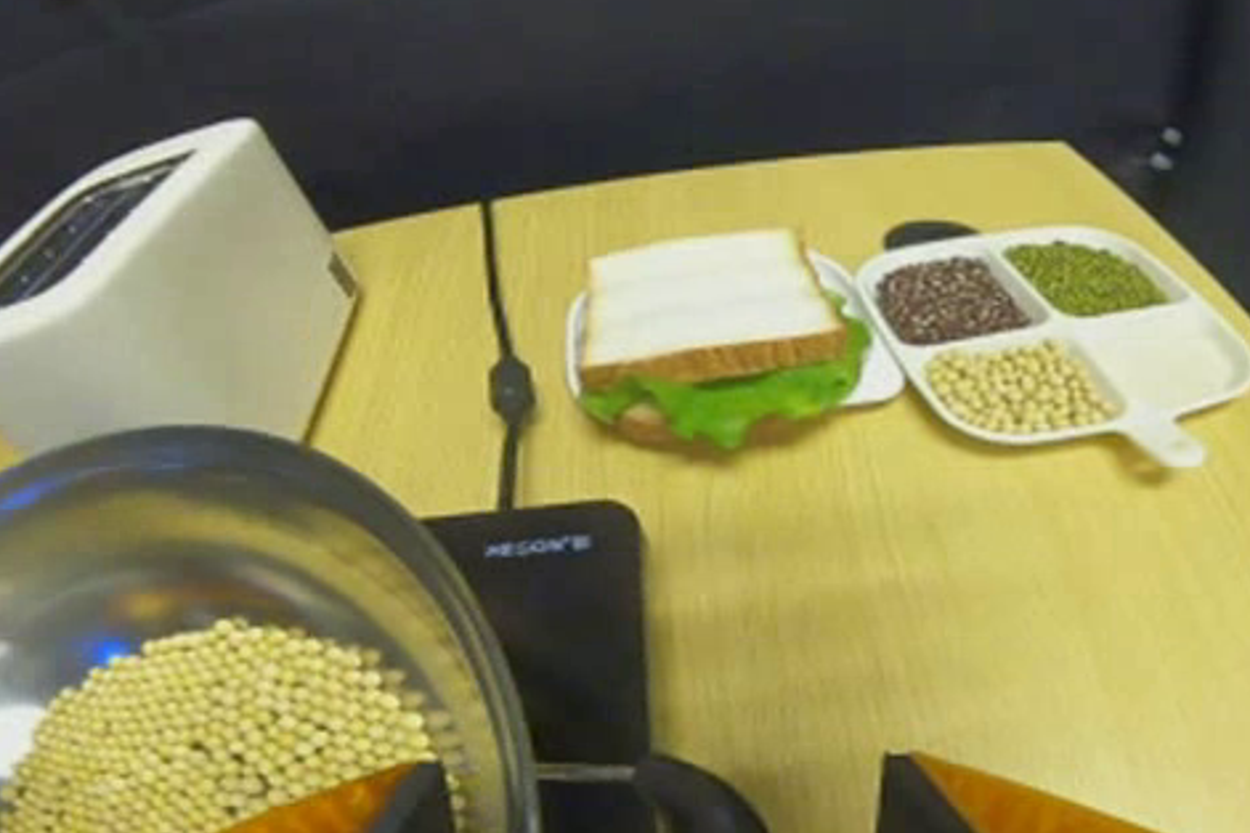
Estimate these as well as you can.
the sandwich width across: 10.6 cm.
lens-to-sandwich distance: 28.6 cm.
